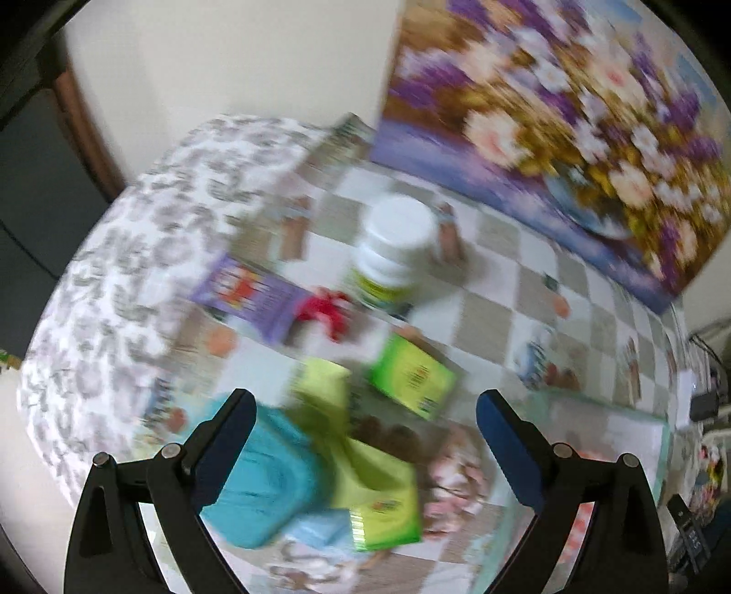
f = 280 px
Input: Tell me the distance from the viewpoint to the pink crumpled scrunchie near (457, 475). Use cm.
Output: Roughly 18.4 cm from the viewpoint.
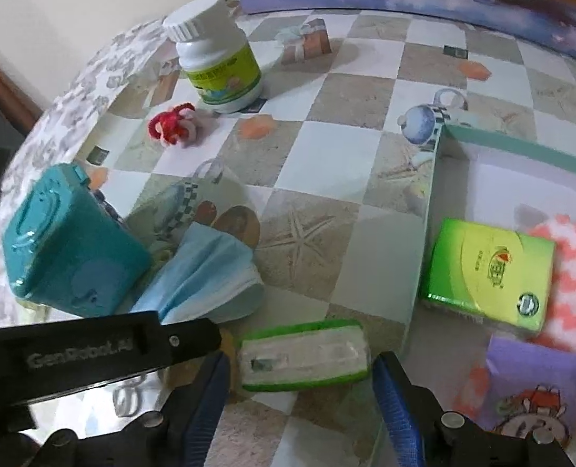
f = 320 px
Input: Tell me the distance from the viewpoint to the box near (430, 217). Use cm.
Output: Roughly 15.7 cm from the viewpoint.
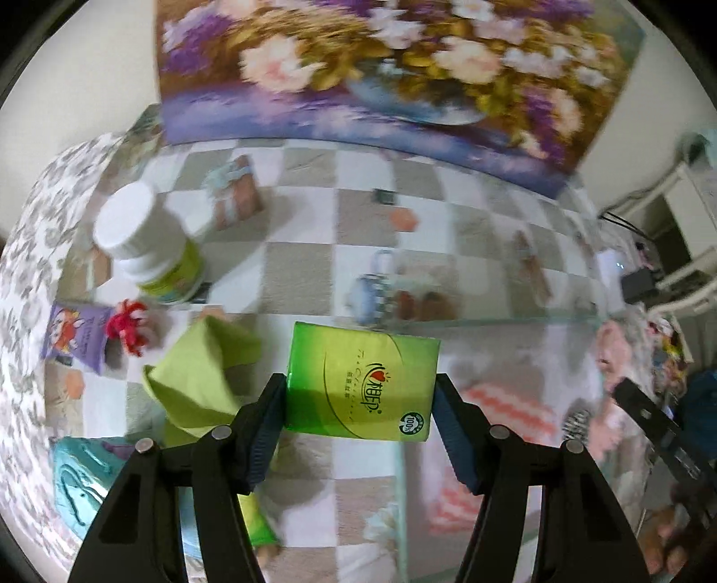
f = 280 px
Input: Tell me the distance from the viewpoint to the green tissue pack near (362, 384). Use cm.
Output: Roughly 10.7 cm from the viewpoint.
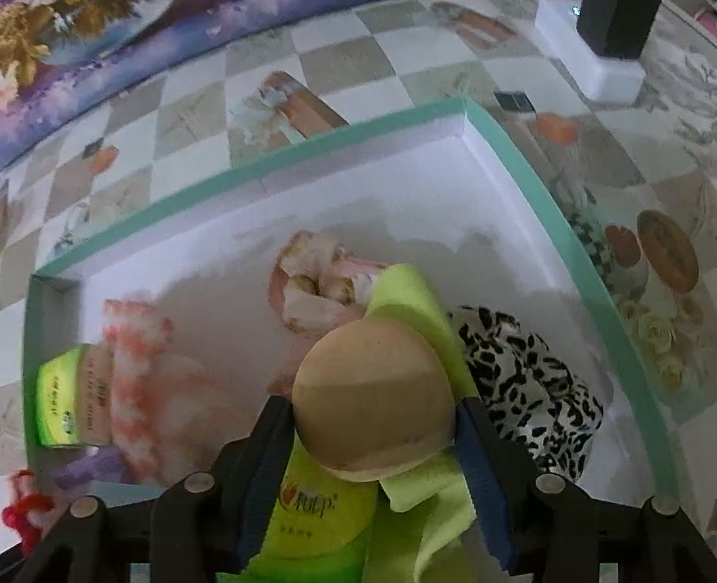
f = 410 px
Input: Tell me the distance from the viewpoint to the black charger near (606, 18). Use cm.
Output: Roughly 18.6 cm from the viewpoint.
